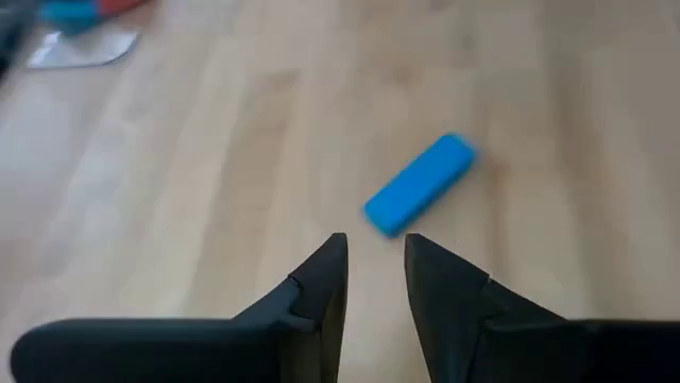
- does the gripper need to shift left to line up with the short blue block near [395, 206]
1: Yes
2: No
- 2
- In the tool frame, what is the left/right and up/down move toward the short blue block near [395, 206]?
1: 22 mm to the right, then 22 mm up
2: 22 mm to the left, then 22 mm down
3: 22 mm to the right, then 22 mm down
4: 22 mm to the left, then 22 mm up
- 3
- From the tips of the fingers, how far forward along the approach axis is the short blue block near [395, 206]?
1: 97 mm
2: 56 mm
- 1
